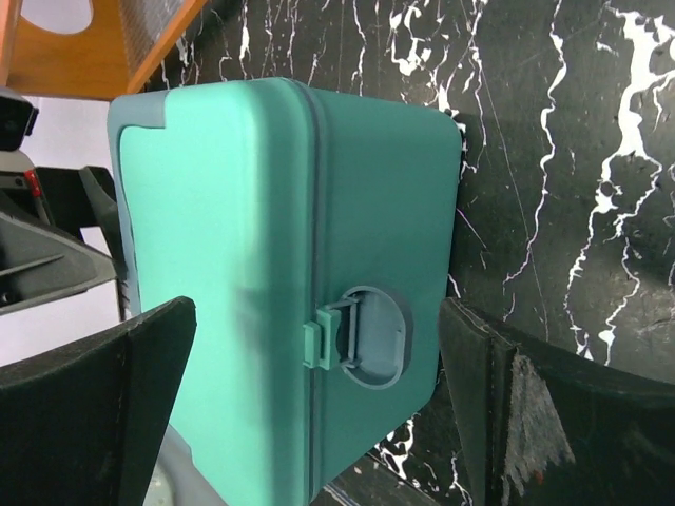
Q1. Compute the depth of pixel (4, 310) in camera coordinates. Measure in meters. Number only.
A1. 0.247

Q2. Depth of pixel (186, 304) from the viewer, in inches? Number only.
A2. 5.5

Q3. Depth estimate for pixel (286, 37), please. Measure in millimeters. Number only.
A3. 341

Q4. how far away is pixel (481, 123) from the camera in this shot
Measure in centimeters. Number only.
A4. 24.0

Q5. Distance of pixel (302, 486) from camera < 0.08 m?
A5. no

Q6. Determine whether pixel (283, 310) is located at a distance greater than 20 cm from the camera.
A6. no

